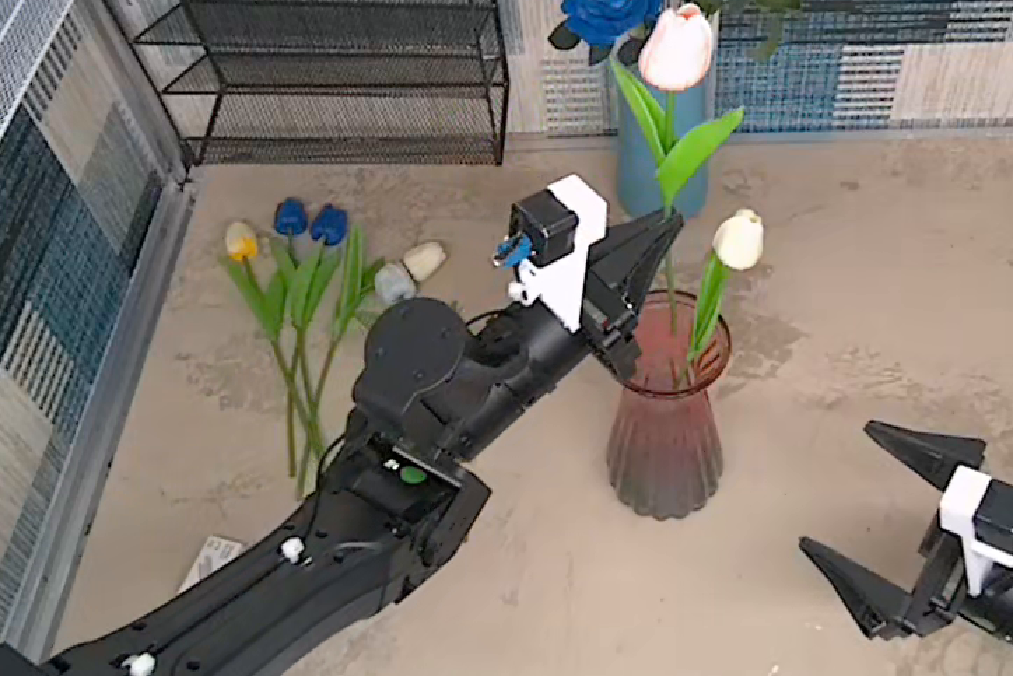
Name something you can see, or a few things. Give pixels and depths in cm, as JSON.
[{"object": "dark red glass vase", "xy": [663, 458], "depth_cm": 99.9}, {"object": "black wire shelf rack", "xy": [284, 6], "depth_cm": 112.8}]
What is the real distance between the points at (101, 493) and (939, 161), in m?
0.933
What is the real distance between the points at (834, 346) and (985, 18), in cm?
42.0
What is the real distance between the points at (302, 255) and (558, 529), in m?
0.419
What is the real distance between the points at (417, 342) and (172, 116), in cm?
79.4
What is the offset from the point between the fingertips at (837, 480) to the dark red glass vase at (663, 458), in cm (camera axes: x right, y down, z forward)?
-11.4, 3.9, 27.1
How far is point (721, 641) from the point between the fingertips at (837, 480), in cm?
23.2
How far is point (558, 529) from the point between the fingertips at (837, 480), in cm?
30.8
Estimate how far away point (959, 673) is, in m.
0.859
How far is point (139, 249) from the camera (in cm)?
119.3
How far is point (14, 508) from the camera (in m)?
0.940
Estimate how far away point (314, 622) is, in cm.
54.0
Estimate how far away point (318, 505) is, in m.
0.579
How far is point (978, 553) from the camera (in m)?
0.636
